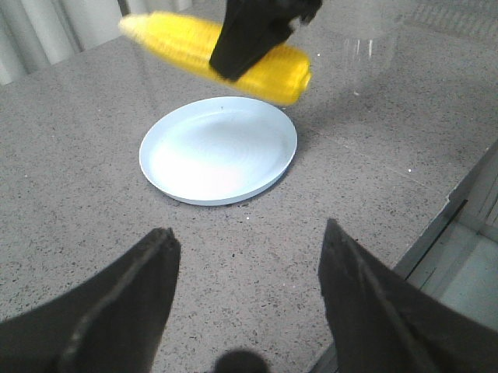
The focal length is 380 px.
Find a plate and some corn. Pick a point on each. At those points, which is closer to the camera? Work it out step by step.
Plate: at (219, 151), depth ≈ 45.9 cm
Corn: at (182, 39), depth ≈ 33.2 cm
Depths: 33.2 < 45.9
Closer to the camera: corn
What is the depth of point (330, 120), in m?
0.489
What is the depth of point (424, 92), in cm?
51.4
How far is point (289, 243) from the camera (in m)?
0.358
